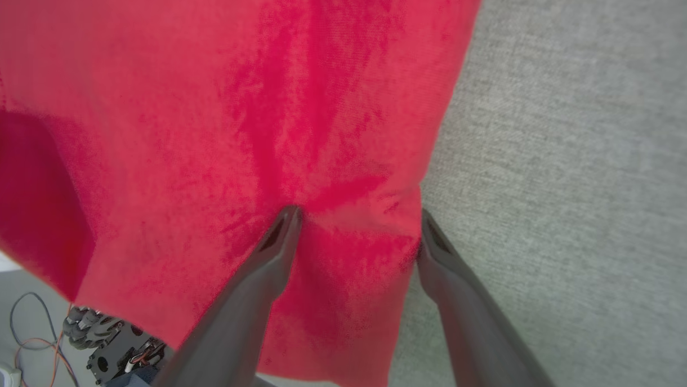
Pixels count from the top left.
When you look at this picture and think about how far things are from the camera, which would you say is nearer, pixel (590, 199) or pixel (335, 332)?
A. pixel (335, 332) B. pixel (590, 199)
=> B. pixel (590, 199)
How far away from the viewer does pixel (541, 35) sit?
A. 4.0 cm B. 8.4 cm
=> B. 8.4 cm
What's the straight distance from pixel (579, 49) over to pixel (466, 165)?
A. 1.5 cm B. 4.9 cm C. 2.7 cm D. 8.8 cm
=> B. 4.9 cm
